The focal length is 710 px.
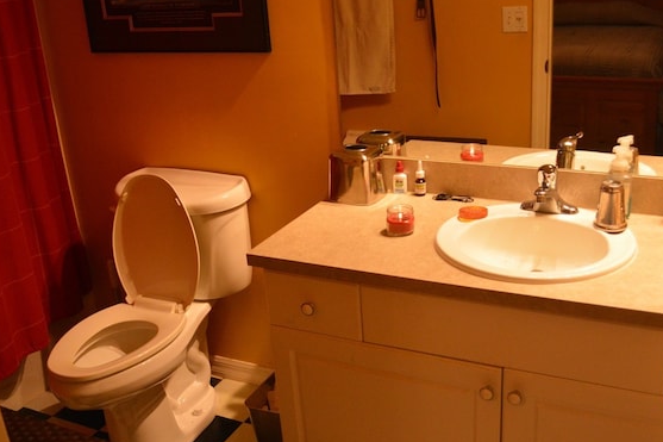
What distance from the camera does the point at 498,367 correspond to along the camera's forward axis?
1.52 metres

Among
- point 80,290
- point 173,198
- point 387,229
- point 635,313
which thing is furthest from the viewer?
point 80,290

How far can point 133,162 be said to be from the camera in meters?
2.46

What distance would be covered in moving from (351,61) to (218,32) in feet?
1.40

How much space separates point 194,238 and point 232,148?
0.35 metres

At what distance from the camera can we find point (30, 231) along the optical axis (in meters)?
2.39

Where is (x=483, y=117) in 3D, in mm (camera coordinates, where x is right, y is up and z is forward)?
(413, 280, 1911)

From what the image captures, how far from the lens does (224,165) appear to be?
231 cm

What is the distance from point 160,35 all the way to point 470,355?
140 cm

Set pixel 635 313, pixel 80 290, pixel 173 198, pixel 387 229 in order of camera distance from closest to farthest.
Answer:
pixel 635 313 < pixel 387 229 < pixel 173 198 < pixel 80 290

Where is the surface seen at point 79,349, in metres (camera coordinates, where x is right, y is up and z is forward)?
(-0.74, -0.38, 2.10)

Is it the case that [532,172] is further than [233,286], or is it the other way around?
[233,286]

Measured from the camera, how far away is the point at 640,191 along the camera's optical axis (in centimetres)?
176

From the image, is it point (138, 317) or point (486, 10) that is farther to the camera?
point (138, 317)

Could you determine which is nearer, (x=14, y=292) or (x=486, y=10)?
(x=486, y=10)

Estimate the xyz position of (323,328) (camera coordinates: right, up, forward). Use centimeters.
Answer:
(-2, -26, 170)

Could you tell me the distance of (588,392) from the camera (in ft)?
4.72

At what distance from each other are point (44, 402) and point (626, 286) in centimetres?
206

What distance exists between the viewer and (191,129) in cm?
232

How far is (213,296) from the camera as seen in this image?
227 cm

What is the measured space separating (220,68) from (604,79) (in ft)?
3.68

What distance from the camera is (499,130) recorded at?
1903mm

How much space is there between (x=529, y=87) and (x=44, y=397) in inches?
78.2
